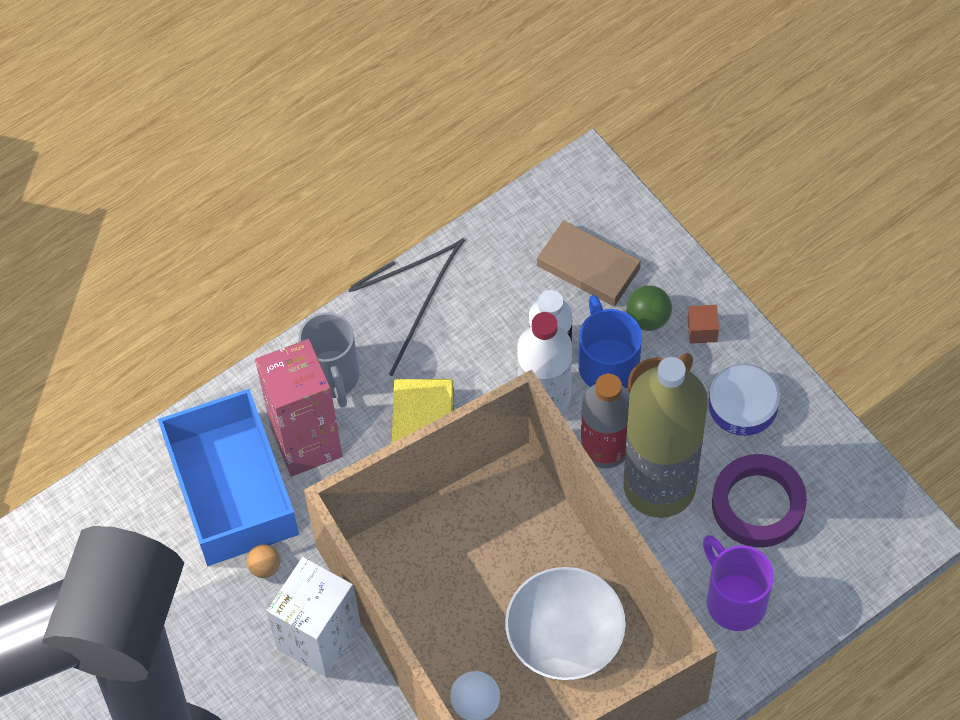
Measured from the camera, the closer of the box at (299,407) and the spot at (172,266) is the box at (299,407).
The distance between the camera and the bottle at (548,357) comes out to 9.5 feet.
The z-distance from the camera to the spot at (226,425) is 9.9 feet.
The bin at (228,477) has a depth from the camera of 9.8 feet.
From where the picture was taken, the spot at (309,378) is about 9.3 feet away.
